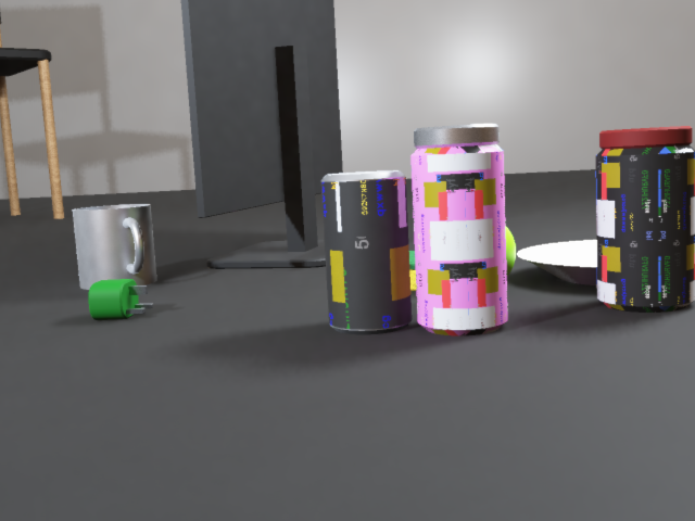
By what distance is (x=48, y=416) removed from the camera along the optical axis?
44.1 centimetres

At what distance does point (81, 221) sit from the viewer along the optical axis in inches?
34.54

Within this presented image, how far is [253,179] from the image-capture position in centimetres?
95.2

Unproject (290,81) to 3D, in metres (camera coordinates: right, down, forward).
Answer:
(-0.074, -0.233, 1.024)

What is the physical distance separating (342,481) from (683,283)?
395 millimetres

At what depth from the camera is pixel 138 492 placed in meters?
0.332

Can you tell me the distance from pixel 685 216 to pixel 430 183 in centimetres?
20.9

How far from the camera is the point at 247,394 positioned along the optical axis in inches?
18.20

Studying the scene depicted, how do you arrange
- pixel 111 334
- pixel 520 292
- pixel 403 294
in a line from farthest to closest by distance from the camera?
pixel 520 292 → pixel 111 334 → pixel 403 294

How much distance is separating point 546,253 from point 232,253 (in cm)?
43.4

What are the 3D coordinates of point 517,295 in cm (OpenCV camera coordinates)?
(15.6, 3.2, 72.0)

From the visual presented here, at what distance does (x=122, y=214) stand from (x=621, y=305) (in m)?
0.539

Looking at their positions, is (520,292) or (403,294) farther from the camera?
(520,292)

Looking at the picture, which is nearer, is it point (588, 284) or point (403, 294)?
point (403, 294)

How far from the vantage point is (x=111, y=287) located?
2.284ft

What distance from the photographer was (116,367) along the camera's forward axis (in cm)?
54.0

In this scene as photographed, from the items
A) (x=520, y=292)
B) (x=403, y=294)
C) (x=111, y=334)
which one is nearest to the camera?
(x=403, y=294)

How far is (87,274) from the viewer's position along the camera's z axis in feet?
2.904

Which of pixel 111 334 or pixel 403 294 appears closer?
pixel 403 294

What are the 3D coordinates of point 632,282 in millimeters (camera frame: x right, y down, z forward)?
(224, 18, 618)

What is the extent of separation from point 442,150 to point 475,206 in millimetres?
46

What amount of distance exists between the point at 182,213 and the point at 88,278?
1263mm

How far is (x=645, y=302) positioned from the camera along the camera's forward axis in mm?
616
